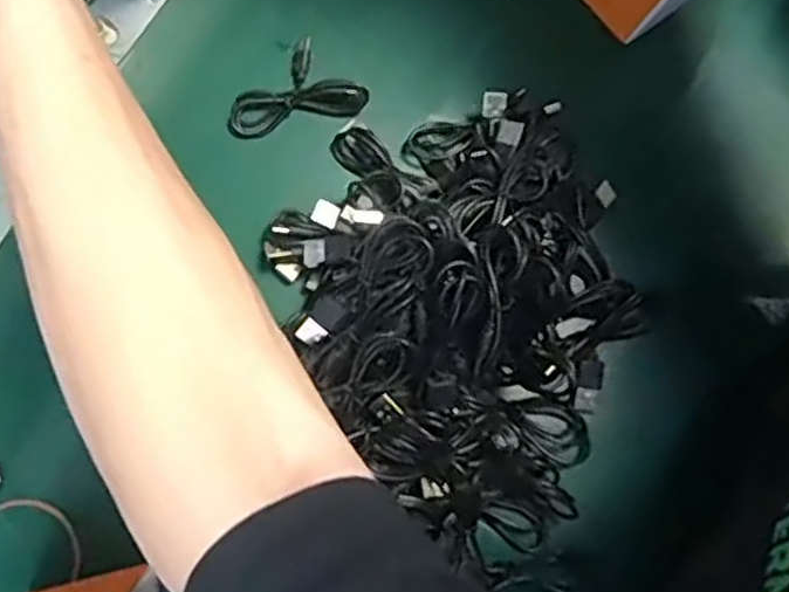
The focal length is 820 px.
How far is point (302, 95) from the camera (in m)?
0.460
